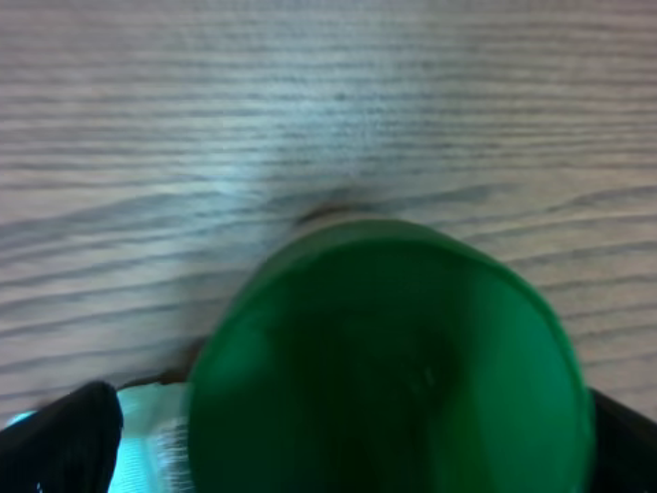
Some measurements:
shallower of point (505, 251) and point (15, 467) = point (15, 467)
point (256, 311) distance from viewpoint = 7.2 centimeters
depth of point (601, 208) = 15.7 centimeters
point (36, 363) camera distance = 15.5 centimeters
